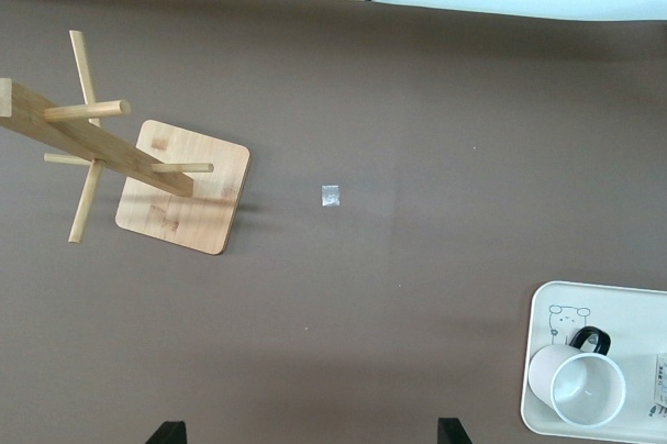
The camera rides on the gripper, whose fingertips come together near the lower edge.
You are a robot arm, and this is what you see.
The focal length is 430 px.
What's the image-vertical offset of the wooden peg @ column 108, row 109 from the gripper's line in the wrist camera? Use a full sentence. According to the wrist camera, the wooden peg @ column 108, row 109 sits relative to the claw's center line at 0.158 m up.
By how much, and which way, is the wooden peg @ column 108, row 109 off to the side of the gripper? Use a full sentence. To be in line with the wooden peg @ column 108, row 109, the fingertips should slide 0.146 m left.
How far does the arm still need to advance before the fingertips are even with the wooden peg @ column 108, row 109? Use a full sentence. For the fingertips to be even with the wooden peg @ column 108, row 109, the arm must advance 0.132 m.
